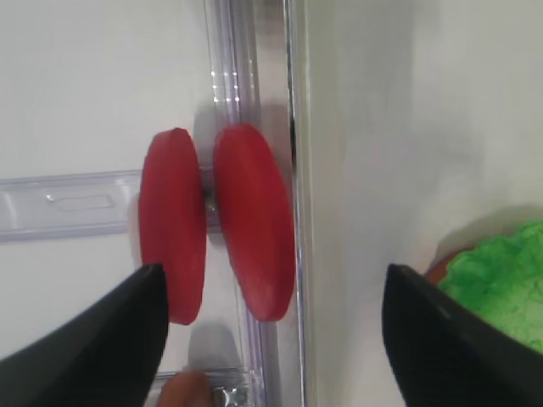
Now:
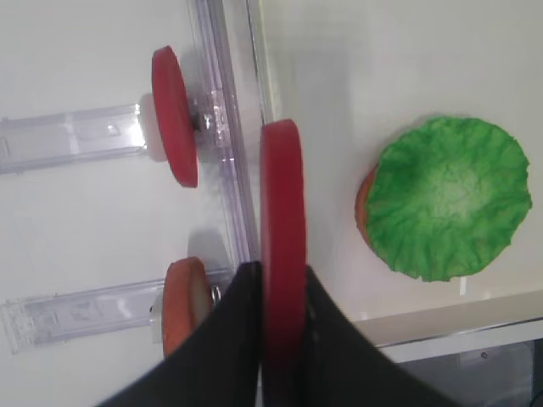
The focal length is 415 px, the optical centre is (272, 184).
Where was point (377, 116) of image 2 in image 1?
[448, 205]
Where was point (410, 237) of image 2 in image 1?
hidden
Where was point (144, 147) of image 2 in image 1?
hidden
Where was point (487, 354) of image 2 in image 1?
out of view
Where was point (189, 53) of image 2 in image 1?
[207, 108]
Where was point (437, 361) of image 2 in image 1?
out of view
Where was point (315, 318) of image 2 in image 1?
on the gripper
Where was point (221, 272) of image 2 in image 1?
[228, 373]
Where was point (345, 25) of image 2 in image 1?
[419, 85]
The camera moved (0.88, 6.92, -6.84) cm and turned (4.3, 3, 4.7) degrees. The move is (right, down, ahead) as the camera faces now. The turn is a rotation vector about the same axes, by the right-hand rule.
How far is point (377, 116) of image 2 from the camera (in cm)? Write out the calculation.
In image 1: (448, 205)
Lens distortion: small
Without the rotation = (448, 205) rotated by (-4.3, -3, -4.7) degrees = (426, 222)
Parallax in y = 222 − 116 = 106 px
Pixels from centre = 222 − 184 = 38 px
Depth = (focal length × move down − pixels from centre × move ahead) ÷ parallax = (415 × 6.92 − 38 × (-6.84)) ÷ 106 = (2871.8 − (-259.92)) ÷ 106 = 3131.72 ÷ 106 = 29.5 cm
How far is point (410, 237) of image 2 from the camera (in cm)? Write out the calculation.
In image 1: hidden, so can't triangulate
Depth ≈ 29.7 cm
